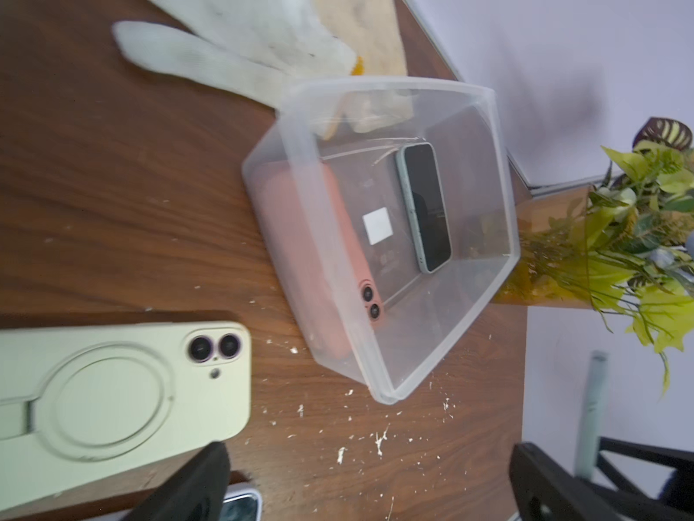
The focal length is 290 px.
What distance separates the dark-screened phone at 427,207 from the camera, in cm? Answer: That's 37.8 cm.
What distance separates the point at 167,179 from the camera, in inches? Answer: 7.8 in or so.
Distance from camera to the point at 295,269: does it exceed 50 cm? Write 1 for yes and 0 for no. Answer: 0
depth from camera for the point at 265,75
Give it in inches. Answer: 9.2 in, roughly.
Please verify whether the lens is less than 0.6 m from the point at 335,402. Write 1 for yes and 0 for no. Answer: 1
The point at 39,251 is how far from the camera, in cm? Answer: Depth: 15.8 cm.
